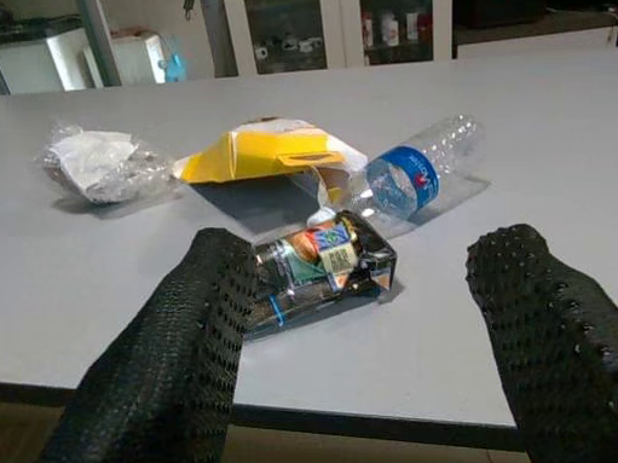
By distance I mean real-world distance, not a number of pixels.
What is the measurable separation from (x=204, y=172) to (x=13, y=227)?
0.565 ft

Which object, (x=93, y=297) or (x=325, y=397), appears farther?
(x=93, y=297)

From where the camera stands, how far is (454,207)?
34.5 centimetres

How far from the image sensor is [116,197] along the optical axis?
41.6cm

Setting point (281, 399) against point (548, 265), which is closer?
point (548, 265)

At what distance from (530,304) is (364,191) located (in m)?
0.252

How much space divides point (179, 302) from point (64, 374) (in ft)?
0.731

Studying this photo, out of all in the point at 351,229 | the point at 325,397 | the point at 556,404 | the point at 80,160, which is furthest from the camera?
the point at 80,160

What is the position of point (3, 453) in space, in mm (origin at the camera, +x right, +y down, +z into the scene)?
(-621, 451, 1040)

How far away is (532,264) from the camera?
0.271 ft

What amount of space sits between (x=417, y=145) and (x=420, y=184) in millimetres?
32

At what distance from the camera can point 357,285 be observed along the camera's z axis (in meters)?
0.264

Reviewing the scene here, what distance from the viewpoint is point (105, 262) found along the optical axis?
1.148ft

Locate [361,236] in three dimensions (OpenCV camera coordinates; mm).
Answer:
(29, 3, 273)

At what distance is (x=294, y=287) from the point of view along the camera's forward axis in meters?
0.261

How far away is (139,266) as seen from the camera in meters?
0.340

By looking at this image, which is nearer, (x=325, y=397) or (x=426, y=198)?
(x=325, y=397)

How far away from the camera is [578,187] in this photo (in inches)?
13.54

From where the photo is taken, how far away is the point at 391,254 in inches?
10.35

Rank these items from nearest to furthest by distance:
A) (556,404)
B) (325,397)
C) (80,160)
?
1. (556,404)
2. (325,397)
3. (80,160)

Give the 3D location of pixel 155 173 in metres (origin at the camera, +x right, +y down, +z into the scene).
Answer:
(-0.137, -0.052, 0.439)

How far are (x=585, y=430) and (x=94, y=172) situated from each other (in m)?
0.420

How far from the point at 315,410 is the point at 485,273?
0.458 ft
